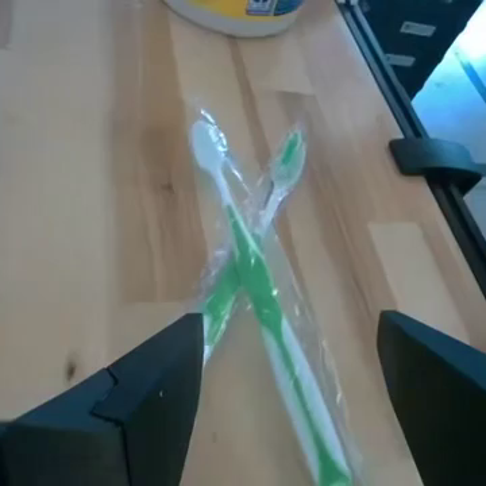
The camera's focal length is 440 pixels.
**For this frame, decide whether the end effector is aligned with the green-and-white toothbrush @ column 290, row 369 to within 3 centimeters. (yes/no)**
No.

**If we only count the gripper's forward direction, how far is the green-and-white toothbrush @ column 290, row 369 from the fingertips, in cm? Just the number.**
5.0

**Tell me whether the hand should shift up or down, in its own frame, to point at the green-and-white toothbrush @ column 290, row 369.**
down

